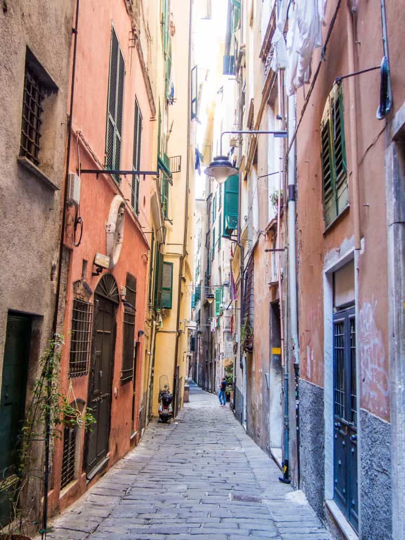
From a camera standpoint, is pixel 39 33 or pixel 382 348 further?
pixel 39 33

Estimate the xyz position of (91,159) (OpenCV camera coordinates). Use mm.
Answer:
(-1384, -1378, 6848)

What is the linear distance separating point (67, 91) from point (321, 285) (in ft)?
11.5

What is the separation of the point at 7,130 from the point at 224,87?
26.6 m

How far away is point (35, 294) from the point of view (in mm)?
4988

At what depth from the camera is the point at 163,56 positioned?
1614 cm

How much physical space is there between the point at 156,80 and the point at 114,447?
9419 millimetres

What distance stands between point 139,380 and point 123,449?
3.01 meters

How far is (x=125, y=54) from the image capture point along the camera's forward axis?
362 inches

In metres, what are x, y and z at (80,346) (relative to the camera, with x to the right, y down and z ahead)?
(-1.46, 0.92, 6.54)

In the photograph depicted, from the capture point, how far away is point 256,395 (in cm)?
1299

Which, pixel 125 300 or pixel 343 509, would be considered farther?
pixel 125 300

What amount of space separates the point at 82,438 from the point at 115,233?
2948 millimetres

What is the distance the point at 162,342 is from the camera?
20094mm

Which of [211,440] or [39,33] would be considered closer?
[39,33]

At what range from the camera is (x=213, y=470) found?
29.8 feet

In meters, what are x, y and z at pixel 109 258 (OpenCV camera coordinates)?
(-1.34, -0.16, 7.88)

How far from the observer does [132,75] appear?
390 inches

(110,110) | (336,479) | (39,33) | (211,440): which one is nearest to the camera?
(39,33)

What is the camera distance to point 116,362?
940cm

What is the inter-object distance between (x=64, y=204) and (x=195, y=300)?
152 ft

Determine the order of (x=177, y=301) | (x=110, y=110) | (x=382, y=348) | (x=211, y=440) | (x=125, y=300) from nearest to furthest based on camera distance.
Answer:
1. (x=382, y=348)
2. (x=110, y=110)
3. (x=125, y=300)
4. (x=211, y=440)
5. (x=177, y=301)

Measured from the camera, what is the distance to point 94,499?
6.82 metres
